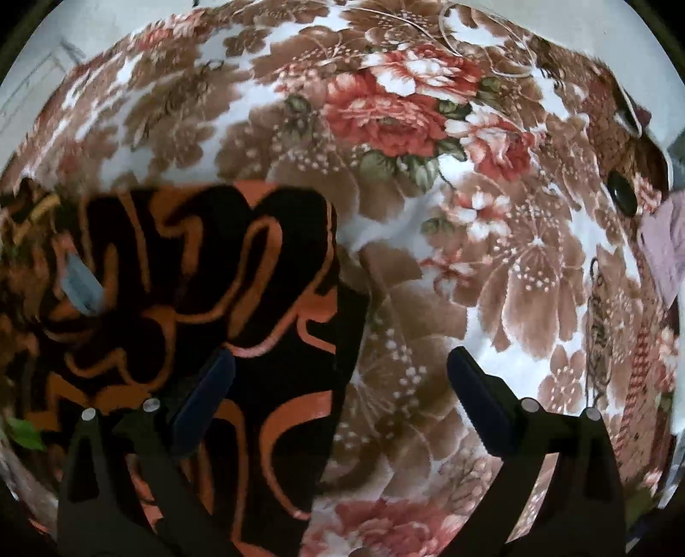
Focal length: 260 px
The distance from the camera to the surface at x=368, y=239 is 20.0 centimeters.
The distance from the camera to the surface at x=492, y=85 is 25.9 centimeters.
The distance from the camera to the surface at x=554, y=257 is 20.3 centimeters.
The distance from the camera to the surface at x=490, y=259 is 20.1 centimeters.
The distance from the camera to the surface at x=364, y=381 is 17.1 centimeters.
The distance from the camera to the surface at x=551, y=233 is 21.1 centimeters.
